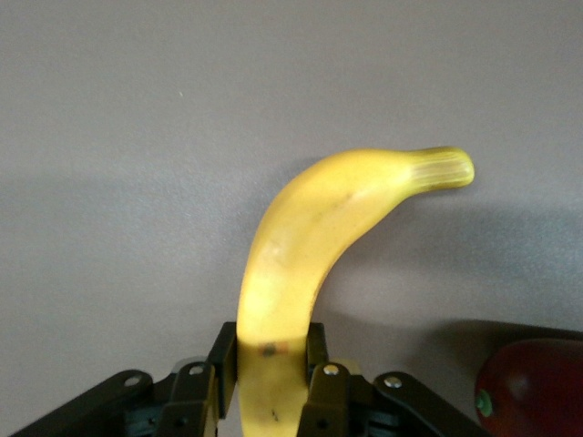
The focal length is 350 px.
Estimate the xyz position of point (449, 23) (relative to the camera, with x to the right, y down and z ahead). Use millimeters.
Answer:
(75, -97, 169)

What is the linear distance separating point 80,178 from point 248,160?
0.313ft

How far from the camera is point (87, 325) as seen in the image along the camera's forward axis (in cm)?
19.3

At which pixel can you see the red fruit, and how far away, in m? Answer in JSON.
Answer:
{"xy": [533, 387], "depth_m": 0.128}

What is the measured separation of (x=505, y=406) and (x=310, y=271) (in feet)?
0.293

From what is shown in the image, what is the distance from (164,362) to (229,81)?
15.3cm

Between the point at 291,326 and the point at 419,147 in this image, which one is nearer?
the point at 291,326

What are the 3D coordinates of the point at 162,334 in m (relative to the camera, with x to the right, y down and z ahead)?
(-0.070, 0.060, 0.187)

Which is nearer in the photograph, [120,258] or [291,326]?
[291,326]

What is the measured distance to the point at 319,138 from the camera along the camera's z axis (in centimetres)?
17.7

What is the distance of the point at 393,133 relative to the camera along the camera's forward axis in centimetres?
17.2

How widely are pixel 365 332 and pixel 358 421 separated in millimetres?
69

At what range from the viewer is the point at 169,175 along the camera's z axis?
187 millimetres

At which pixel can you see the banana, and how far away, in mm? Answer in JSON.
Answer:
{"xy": [301, 228], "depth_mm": 141}

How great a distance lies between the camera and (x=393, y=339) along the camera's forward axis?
0.564 ft

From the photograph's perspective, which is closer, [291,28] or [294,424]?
[294,424]

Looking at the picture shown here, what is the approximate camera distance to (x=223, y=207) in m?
0.183

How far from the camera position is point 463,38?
169 mm

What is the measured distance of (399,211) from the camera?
0.565 feet
